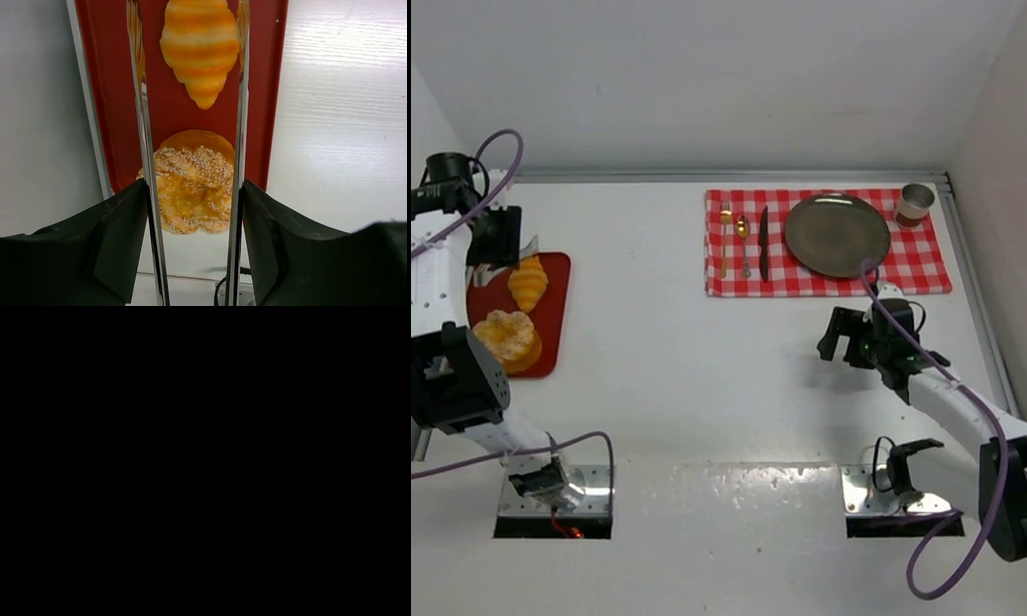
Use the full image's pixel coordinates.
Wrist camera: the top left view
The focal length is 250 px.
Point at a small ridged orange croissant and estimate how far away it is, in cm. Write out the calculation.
Position in the image: (200, 48)
Edges: (162, 55), (238, 55)
Apparent size = 238 - 162 = 76 px
Actual size: about 7.7 cm
Depth = focal length * actual size / apparent size = 250 * 7.7 / 76 = 25.3 cm
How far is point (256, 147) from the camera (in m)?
0.321
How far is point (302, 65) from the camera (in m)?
0.278
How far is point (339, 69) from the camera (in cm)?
27.6
